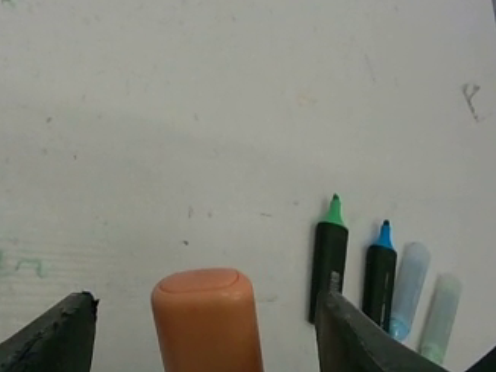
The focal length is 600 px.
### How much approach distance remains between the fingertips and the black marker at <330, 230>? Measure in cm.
19.3

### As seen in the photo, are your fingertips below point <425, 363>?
no

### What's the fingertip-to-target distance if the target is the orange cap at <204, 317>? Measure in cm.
1.9

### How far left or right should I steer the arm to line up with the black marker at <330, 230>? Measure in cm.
7.0 right

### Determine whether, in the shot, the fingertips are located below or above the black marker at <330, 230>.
below

